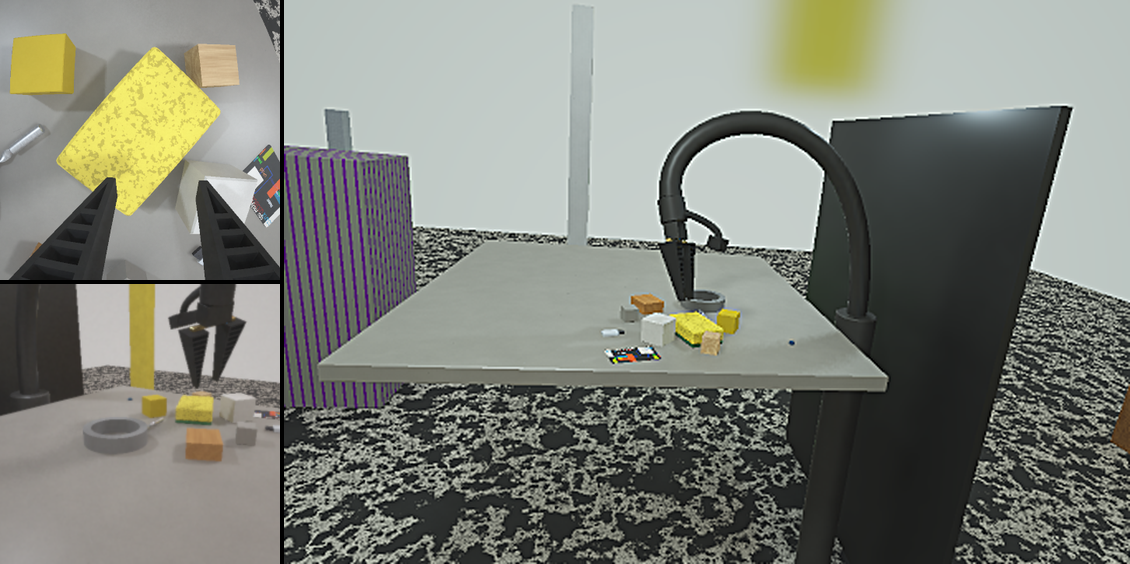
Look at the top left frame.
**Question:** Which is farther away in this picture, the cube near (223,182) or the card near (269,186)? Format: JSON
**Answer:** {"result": "card"}

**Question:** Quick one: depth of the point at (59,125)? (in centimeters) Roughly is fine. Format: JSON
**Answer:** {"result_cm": 16}

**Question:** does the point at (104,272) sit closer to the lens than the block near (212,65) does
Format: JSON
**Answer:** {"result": false}

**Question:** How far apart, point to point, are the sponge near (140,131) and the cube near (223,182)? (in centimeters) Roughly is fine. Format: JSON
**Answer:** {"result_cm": 7}

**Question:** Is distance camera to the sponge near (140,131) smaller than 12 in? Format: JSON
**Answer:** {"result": true}

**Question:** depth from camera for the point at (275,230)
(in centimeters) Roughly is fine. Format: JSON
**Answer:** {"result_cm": 21}

